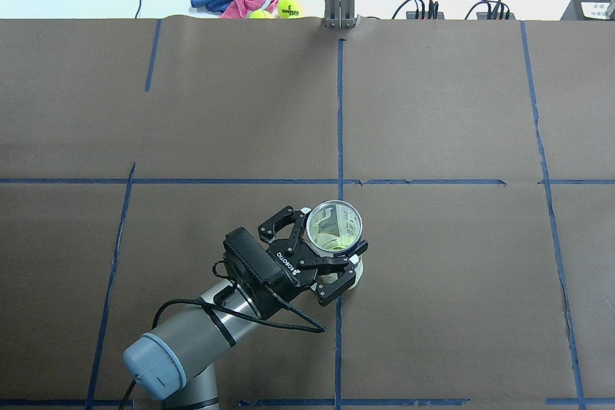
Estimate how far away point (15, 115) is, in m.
0.939
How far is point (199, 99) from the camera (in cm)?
96.8
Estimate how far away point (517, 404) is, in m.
0.759
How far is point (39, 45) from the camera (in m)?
1.008
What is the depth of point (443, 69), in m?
0.992
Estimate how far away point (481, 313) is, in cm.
81.5
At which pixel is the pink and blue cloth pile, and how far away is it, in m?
(228, 7), 1.162 m
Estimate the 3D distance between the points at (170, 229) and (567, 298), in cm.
72.5
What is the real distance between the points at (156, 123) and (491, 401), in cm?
81.3
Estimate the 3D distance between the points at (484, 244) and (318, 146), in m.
0.373
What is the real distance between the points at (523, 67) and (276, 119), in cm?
53.6
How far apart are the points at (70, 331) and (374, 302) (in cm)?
51.9
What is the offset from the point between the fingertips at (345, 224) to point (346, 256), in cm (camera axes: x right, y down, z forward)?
0.2, 4.4, -3.8
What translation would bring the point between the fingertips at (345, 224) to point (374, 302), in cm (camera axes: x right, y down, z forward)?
4.9, 13.3, 15.3
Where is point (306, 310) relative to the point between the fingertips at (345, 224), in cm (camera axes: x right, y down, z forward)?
-7.0, 14.7, 14.9
